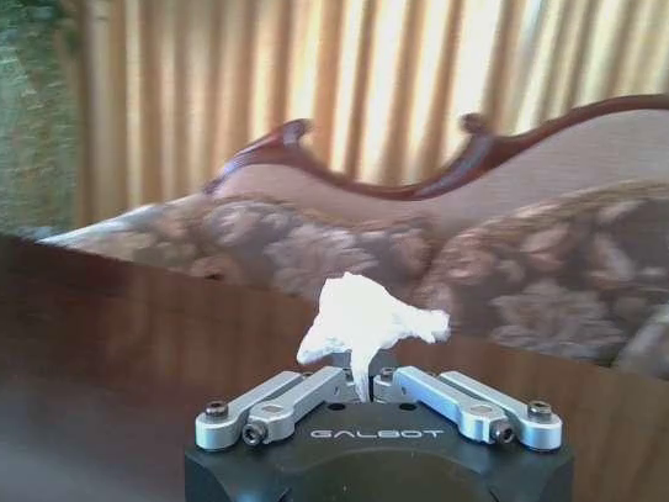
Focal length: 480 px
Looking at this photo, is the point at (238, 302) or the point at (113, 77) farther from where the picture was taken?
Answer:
the point at (113, 77)
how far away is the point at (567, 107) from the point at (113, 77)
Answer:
2.07 metres
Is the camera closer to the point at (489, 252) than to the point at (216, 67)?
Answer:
yes
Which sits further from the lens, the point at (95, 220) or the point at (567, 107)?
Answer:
the point at (95, 220)
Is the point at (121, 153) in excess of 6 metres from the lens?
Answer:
no
